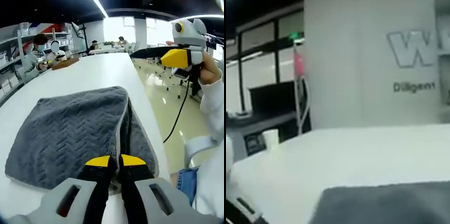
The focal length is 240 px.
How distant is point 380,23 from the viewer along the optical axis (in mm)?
2843

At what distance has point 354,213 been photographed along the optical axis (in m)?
0.406

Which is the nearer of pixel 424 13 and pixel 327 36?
pixel 424 13

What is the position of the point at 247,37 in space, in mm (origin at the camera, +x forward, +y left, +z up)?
(4367, 1857, 1439)

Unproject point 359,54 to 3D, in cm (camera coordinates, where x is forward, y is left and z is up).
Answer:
(296.7, -24.3, 72.0)

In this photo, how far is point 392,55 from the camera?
284.1 cm

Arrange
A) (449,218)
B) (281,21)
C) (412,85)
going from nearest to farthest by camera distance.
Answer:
(449,218) < (412,85) < (281,21)

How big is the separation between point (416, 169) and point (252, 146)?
7.094 feet

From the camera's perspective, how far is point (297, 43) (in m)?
3.620

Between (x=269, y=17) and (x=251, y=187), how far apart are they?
3.974 metres

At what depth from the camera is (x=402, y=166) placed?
639 mm

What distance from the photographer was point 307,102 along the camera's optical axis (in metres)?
3.100

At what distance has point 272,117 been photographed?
2850 mm

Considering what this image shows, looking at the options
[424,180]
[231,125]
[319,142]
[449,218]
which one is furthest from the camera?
[231,125]

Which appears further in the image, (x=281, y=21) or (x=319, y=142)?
(x=281, y=21)

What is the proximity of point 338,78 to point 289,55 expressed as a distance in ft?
4.514

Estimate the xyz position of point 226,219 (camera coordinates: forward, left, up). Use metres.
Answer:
(0.218, 0.125, -0.106)

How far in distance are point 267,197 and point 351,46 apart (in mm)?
2562

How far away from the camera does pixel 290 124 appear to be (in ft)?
10.263

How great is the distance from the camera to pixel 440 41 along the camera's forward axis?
2.215 meters

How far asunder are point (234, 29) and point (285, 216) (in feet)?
2.077

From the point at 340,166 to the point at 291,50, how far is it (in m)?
3.489
